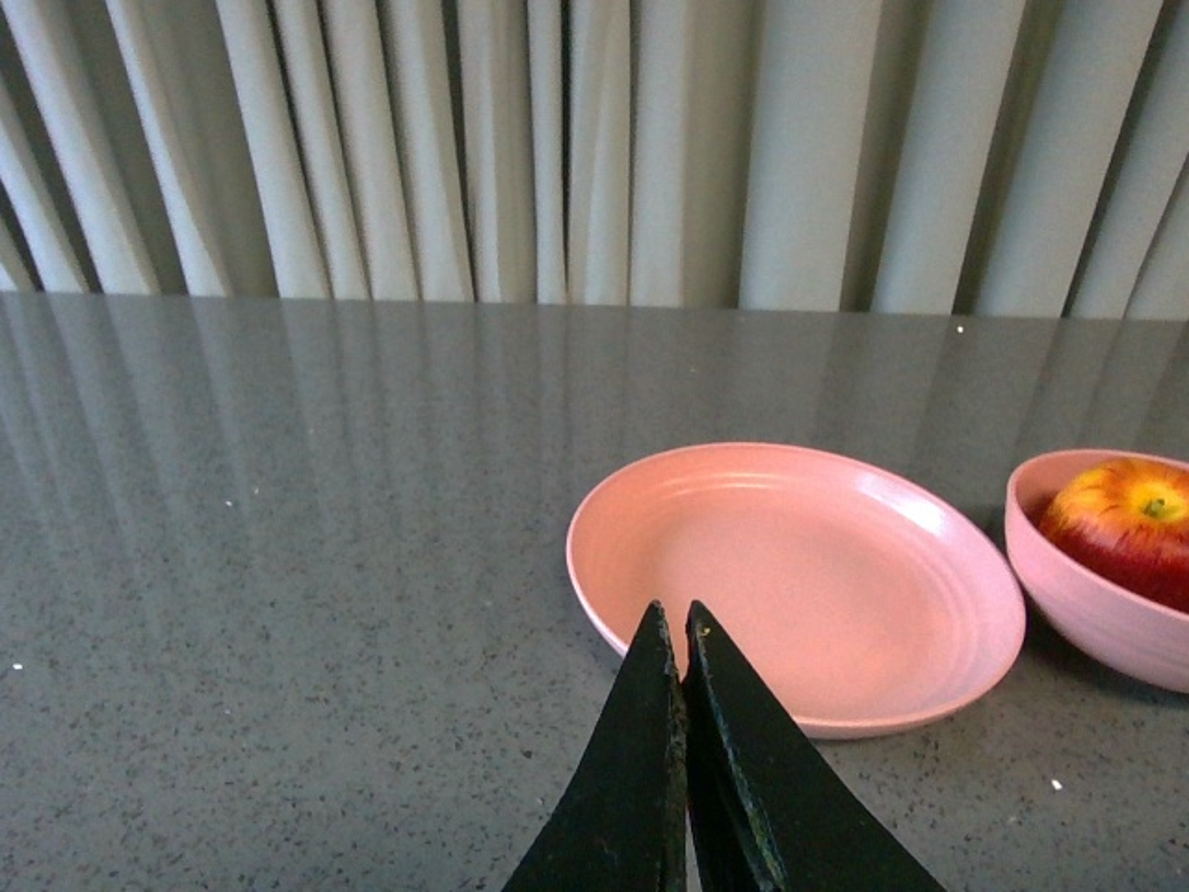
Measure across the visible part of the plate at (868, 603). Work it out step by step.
Real span ~ 19.1 cm
Edge pixels: (590, 491), (1006, 671)
Apparent span = sqrt((1006 - 590)**2 + (671 - 491)**2) = 453 px
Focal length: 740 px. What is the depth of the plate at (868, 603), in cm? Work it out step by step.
Distance from the camera = focal length * real span / apparent span = 740 * 19.1 / 453 = 31.2 cm
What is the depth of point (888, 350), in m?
0.63
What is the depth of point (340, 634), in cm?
31.7
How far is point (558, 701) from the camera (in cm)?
28.6
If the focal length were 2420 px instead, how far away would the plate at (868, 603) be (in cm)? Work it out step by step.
Distance from the camera = focal length * real span / apparent span = 2420 * 19.1 / 453 = 102.0 cm
